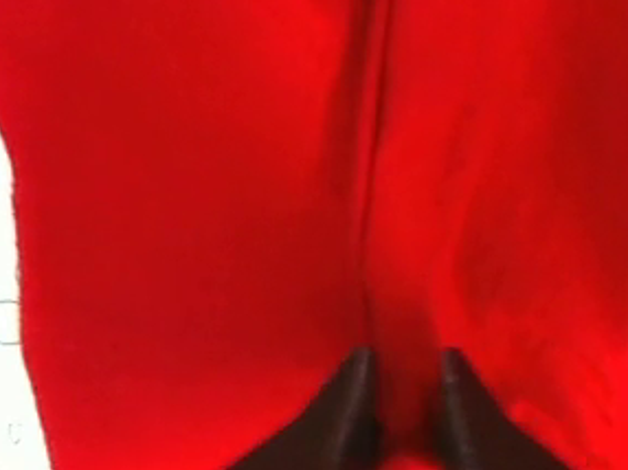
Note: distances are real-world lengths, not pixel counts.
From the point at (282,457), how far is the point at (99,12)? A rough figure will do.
Roughly 8 centimetres
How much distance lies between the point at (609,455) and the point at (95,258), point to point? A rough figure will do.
Roughly 11 centimetres
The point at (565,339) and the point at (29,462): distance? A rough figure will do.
Roughly 11 centimetres
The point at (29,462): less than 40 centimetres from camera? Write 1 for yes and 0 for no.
1
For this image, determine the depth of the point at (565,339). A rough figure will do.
Roughly 16 centimetres
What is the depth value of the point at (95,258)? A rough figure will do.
Roughly 15 centimetres
